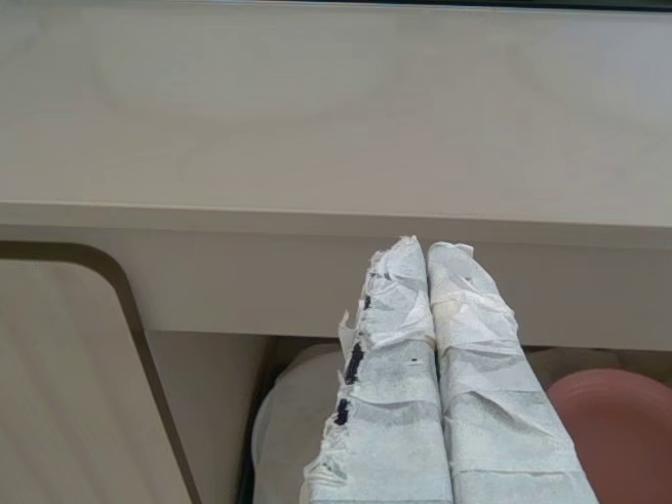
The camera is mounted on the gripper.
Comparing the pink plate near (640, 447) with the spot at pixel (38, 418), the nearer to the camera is the spot at pixel (38, 418).
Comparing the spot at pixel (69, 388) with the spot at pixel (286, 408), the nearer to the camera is the spot at pixel (69, 388).
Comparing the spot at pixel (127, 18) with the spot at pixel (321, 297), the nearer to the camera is the spot at pixel (321, 297).
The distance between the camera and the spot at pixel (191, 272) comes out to 37.7cm.
